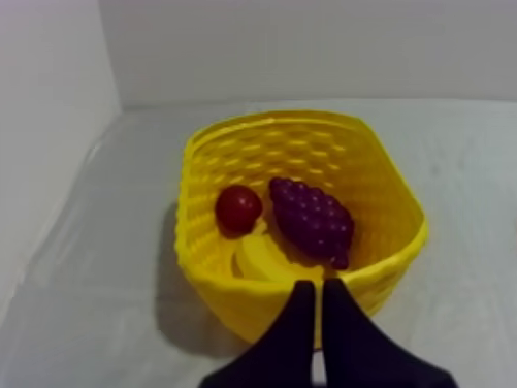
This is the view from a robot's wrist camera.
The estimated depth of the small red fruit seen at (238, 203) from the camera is 16.5 inches.
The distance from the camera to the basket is 17.6 inches.
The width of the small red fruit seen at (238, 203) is 1.9 inches.
